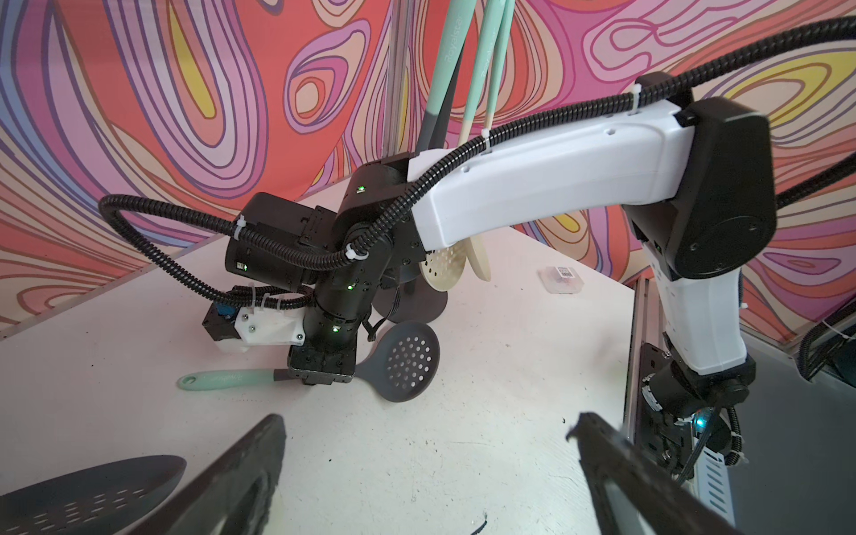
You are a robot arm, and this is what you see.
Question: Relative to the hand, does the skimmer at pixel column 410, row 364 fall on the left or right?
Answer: left

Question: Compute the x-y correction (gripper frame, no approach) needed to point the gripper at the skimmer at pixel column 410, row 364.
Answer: 2.6cm to the left, 20.8cm down

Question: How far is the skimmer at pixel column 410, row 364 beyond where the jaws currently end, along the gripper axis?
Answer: 24.1cm

